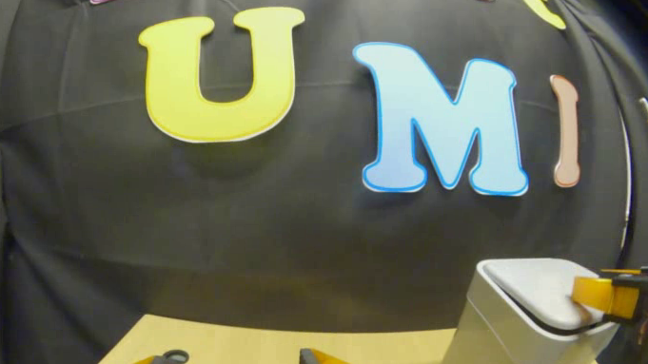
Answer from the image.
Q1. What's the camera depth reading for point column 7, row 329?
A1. 39.2 cm

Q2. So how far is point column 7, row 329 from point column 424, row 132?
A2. 122.4 cm

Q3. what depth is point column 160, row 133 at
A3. 55.5 cm

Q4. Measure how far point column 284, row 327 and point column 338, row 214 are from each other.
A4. 32.8 cm

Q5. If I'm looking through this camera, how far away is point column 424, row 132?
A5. 59.9 cm

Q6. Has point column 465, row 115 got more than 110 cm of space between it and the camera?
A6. nope

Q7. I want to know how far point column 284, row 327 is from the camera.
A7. 63.2 cm

